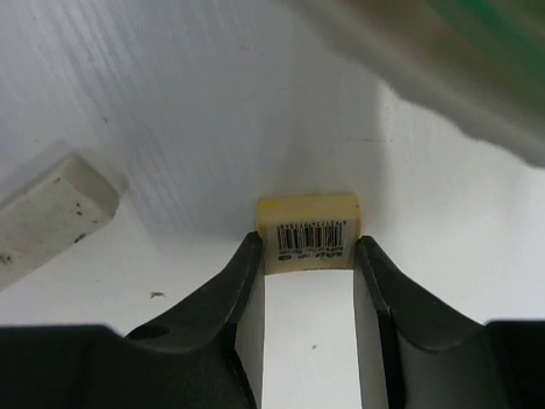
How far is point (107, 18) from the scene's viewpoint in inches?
4.53

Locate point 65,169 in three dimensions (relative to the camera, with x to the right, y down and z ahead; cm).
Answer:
(-5.7, -1.0, 13.2)

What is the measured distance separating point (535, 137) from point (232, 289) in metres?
0.10

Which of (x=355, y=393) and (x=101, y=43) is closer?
(x=101, y=43)

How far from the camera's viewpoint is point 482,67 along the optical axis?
0.12 m

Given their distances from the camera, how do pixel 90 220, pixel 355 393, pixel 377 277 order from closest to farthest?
pixel 377 277
pixel 90 220
pixel 355 393

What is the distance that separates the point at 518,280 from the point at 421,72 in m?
0.10

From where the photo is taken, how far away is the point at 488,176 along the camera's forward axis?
0.14 metres

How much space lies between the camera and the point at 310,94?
126mm

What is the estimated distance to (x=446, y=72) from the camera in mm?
122

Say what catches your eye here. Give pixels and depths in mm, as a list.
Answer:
- grey eraser [33, 222]: 138 mm
- tan eraser [307, 230]: 141 mm

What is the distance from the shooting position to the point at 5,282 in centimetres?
15.1

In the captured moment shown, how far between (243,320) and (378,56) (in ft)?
0.25

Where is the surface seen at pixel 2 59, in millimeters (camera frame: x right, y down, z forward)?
(-68, -37, 121)

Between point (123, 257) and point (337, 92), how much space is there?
89mm

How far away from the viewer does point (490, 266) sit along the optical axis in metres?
0.16

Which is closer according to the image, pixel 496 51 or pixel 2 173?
pixel 496 51

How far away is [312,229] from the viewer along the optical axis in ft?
0.46
